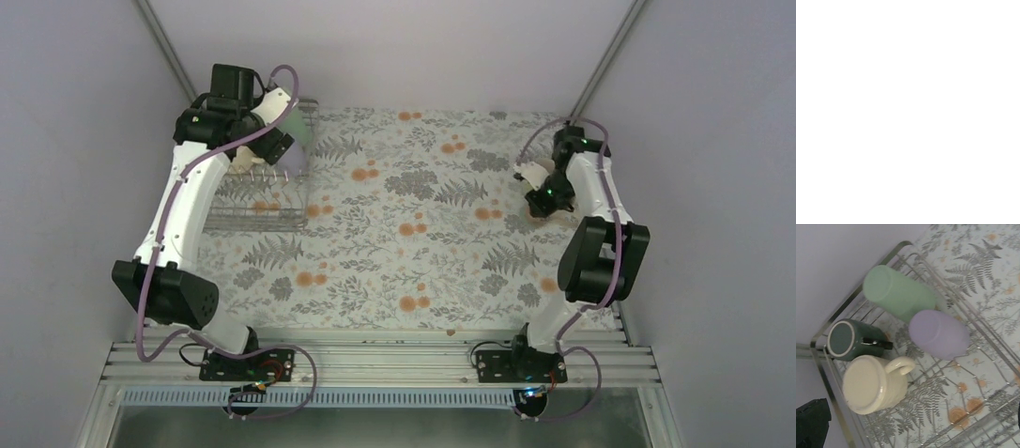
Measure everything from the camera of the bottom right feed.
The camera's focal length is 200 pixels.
What's the distance from my viewpoint to the cream-yellow mug located at (874, 385) in meters?
Answer: 0.341 m
How far should I advance the hand so its fingertips are level with the dark green-black mug located at (848, 338) in meters?
Answer: 0.272 m
Is the tool tip closer to the lilac tumbler located at (939, 334) or the mint-green tumbler located at (897, 294)?
Answer: the lilac tumbler
How far to the side of the end effector does the cream-yellow mug located at (874, 385) lie in meters?
Answer: 0.079 m to the left
Need to know: does aligning with the dark green-black mug located at (848, 338) require a leftward move of the jaws?
Answer: yes
